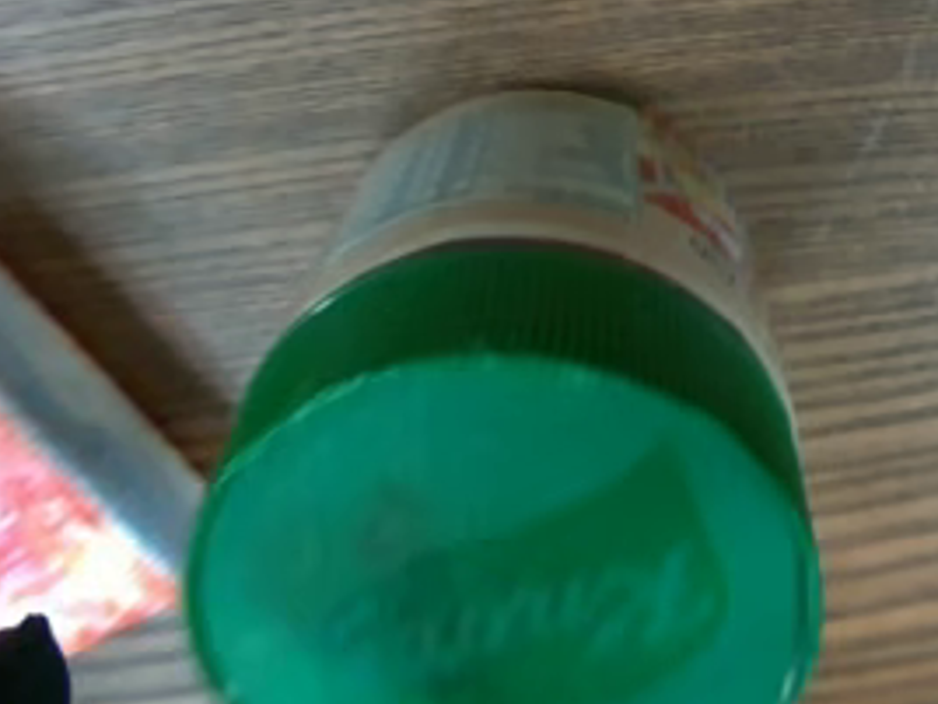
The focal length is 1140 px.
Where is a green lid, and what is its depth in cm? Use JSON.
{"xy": [502, 569], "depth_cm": 11.3}
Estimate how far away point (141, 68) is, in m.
0.176
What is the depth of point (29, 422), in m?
0.177
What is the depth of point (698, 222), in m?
0.147
